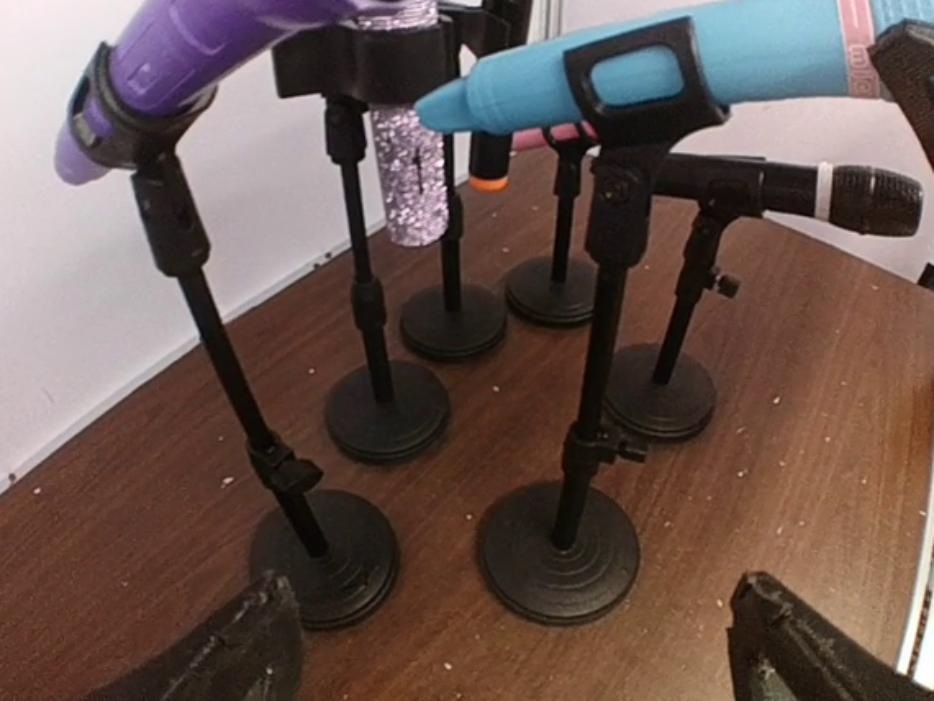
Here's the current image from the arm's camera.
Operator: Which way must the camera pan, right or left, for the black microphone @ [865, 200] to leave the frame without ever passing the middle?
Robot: Left
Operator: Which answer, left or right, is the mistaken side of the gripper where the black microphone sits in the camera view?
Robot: Left
